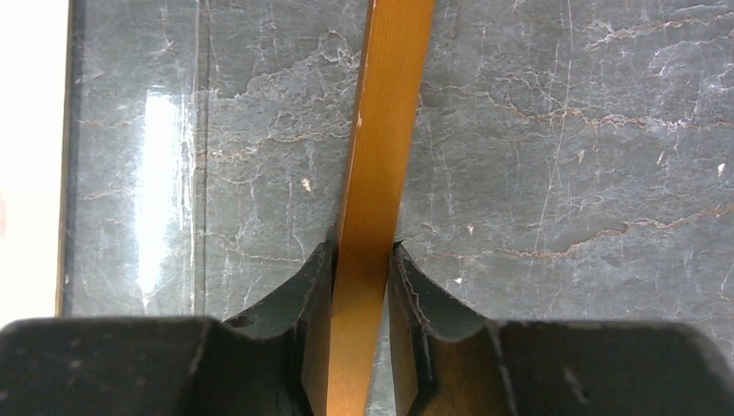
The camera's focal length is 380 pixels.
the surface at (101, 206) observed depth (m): 0.140
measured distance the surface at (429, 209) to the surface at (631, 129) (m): 0.096
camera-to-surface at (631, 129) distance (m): 0.162
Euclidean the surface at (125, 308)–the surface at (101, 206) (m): 0.043
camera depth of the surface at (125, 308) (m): 0.150
